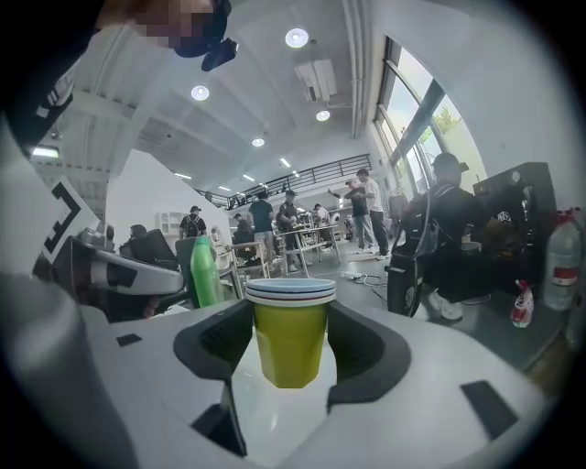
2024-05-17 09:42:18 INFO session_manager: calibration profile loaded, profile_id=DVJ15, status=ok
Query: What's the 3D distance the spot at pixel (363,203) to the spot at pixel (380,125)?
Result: about 3.5 m
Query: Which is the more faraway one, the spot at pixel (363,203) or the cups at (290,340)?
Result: the spot at pixel (363,203)
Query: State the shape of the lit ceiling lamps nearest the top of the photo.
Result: Round
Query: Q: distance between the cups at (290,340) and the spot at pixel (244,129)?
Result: about 6.7 m
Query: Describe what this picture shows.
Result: A fisheye view from a gripper shows a stack of cups between its dark jaws, with people standing and sitting in a bright, high-ceilinged room behind.
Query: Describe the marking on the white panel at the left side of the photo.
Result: Black angular lines
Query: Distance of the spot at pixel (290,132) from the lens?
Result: about 5.4 m
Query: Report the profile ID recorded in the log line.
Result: The profile ID is DVJ15.
